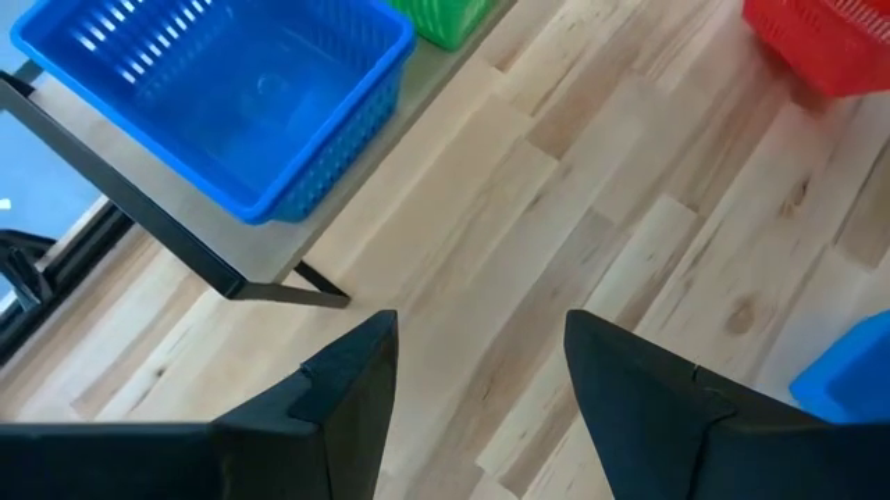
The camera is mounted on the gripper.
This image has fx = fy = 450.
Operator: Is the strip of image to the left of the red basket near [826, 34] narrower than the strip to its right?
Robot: no
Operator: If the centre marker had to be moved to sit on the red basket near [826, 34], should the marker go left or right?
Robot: right
